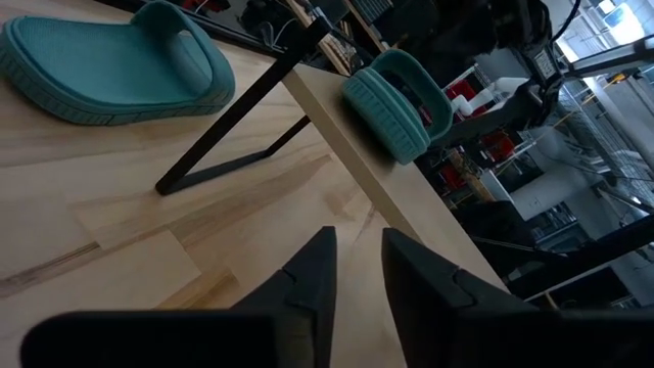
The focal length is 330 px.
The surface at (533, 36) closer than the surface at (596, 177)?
yep
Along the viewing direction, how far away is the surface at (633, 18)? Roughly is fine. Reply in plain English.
The camera is 10 ft from the surface at (633, 18).
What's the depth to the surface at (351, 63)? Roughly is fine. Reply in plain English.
Approximately 7 ft.
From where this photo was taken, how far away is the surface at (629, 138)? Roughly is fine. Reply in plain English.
It's 12 ft away.
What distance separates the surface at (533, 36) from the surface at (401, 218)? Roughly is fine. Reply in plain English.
1 ft or so.
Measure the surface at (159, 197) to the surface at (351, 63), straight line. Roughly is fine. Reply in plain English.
Looks like 6 ft.
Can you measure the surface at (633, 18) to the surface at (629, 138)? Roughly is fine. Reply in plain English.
4 ft
